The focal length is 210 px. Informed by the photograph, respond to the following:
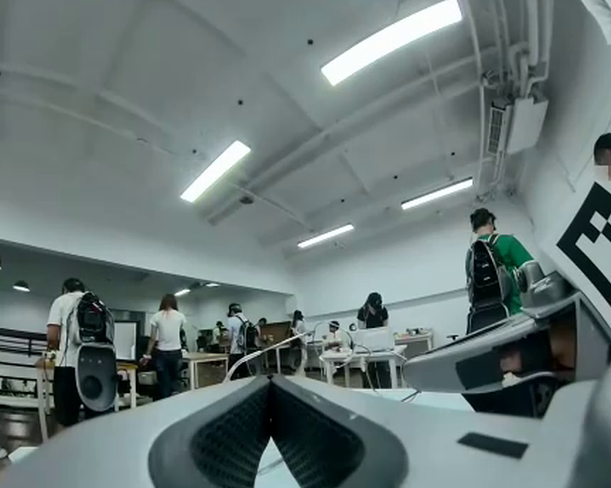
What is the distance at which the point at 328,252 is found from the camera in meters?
5.794

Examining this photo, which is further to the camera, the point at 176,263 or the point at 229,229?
the point at 229,229

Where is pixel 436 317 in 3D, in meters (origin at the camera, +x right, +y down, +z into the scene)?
(2.686, 1.395, 3.948)

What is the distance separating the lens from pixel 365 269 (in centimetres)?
511.6

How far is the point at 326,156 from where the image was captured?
10.108ft

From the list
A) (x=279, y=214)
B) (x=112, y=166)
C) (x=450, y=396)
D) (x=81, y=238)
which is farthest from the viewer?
(x=279, y=214)

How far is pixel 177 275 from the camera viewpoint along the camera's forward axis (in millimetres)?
3316

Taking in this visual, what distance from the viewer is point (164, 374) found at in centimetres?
190.5

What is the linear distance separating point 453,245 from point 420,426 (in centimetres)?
521.4

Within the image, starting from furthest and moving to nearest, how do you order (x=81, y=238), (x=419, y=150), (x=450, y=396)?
(x=419, y=150), (x=81, y=238), (x=450, y=396)

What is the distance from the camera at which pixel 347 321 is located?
4875 mm

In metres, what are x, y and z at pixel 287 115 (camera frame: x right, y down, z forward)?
(-0.187, -1.738, 2.713)

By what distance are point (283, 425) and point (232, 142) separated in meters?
2.338

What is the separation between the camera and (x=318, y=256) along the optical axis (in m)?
5.902

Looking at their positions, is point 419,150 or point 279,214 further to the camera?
point 279,214

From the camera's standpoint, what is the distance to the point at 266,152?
10.434ft

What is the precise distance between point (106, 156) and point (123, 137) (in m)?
0.495

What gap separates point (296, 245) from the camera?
571.2cm

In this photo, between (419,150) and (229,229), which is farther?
(229,229)

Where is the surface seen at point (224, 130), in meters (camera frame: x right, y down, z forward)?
(-1.071, -1.613, 2.711)

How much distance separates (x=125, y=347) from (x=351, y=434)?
2463mm

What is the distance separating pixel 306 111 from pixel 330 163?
3.237 ft

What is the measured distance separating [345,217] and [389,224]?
41.80 inches
